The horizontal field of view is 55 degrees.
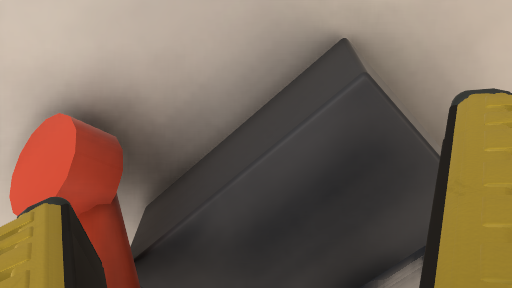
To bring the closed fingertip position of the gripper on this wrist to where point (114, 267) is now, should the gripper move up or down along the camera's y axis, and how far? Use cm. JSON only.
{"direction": "down", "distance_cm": 3.1}

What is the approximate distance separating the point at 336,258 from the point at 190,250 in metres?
0.057

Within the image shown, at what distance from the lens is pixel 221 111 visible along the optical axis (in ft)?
0.708

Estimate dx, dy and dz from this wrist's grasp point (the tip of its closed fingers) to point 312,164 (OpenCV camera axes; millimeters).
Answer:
(18, -6, 32)

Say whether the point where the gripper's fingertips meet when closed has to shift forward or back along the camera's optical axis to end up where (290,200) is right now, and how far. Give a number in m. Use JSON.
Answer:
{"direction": "forward", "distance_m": 0.039}

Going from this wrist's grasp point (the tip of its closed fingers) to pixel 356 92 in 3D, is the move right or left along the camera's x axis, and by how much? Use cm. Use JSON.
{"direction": "right", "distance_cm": 3.1}

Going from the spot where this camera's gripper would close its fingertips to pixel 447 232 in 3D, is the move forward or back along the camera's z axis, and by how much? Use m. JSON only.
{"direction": "back", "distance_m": 0.057}

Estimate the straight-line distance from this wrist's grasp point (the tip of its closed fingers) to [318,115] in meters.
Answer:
0.038

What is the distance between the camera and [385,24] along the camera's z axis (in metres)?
0.198

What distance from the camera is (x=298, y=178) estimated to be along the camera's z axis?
0.574 feet

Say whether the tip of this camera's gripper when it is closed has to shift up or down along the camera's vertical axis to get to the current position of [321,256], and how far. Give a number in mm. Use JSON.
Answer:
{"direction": "down", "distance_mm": 31}

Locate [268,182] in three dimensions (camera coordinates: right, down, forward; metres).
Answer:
(0.004, 0.014, 0.176)

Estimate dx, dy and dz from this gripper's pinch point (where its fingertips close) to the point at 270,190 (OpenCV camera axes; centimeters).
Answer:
(0.4, 0.4, 3.8)

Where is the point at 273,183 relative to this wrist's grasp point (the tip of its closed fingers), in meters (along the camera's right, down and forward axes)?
(0.005, 0.001, 0.036)

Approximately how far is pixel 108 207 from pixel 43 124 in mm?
46

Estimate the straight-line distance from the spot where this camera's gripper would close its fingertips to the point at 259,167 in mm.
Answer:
34

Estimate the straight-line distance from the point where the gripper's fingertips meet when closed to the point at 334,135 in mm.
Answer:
40

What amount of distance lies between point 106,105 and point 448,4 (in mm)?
149

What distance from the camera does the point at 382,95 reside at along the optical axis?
161 millimetres

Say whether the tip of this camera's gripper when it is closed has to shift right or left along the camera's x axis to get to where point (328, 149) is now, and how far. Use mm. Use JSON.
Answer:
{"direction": "right", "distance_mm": 24}
